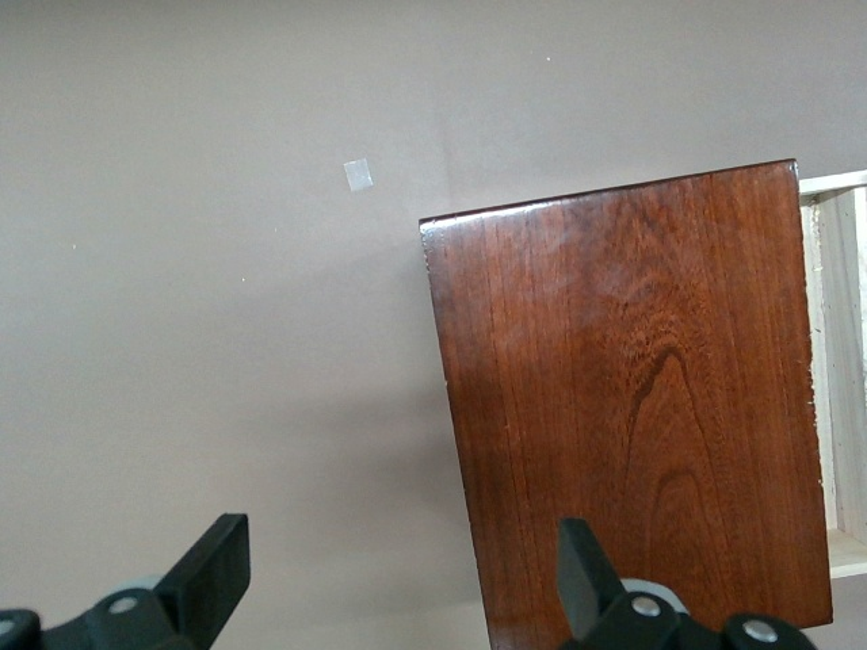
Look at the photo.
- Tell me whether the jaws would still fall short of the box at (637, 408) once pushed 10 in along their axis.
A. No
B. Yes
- A.
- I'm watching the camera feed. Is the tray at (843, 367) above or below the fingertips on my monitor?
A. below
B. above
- B.
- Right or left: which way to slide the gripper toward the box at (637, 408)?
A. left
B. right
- B.
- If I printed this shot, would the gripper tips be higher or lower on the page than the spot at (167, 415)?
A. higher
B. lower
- B.
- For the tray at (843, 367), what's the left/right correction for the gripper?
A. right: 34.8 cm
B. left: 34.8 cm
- A.
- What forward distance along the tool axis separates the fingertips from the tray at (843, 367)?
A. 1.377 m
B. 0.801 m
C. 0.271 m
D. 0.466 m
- C.
